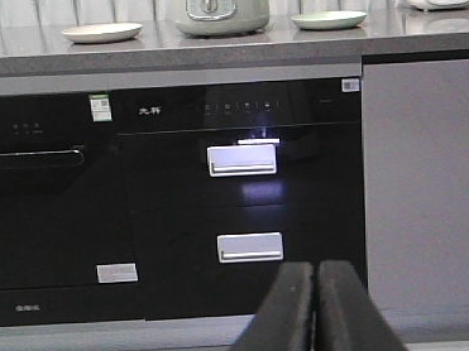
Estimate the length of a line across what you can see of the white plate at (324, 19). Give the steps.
Actual size: about 17.5 cm
Opposite edges: (295, 22), (364, 17)
Size in pixels = sqrt((364 - 295)^2 + (22 - 17)^2) = 69 px
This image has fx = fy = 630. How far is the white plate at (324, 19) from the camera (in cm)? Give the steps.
Depth = focal length * actual size / size in pixels = 630 * 17.5 / 69 = 159.8 cm
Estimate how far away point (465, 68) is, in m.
1.441
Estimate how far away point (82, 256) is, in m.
1.630
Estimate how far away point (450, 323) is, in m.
1.672
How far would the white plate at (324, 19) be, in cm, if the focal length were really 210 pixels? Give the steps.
Depth = focal length * actual size / size in pixels = 210 * 17.5 / 69 = 53.3 cm
